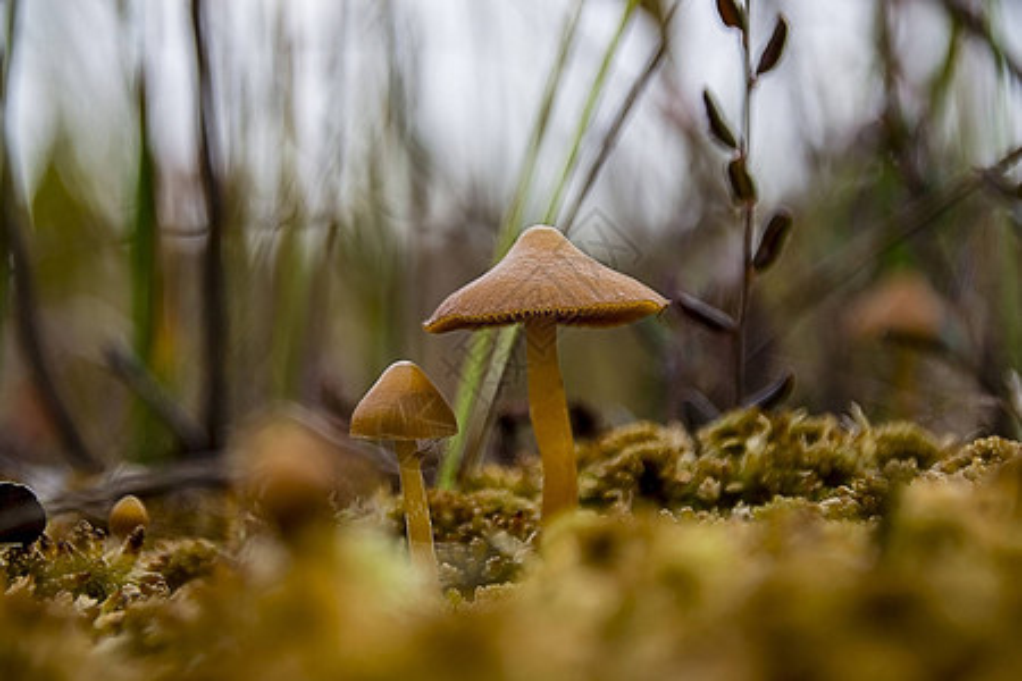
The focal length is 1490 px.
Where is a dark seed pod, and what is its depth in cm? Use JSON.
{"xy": [705, 314], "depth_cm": 26.4}
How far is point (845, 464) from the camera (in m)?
0.238
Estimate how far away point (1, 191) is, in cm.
29.6
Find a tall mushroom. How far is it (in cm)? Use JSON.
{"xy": [541, 307], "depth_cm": 20.9}
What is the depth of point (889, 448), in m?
0.247
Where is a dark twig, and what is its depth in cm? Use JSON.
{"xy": [144, 484], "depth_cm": 25.4}
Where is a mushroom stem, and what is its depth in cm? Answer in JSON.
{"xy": [550, 418], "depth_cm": 23.2}
